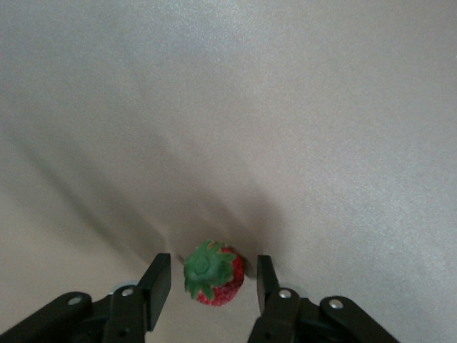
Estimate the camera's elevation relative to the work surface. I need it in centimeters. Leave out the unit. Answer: 14.6
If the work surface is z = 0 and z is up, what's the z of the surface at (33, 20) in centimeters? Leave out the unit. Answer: 0.0
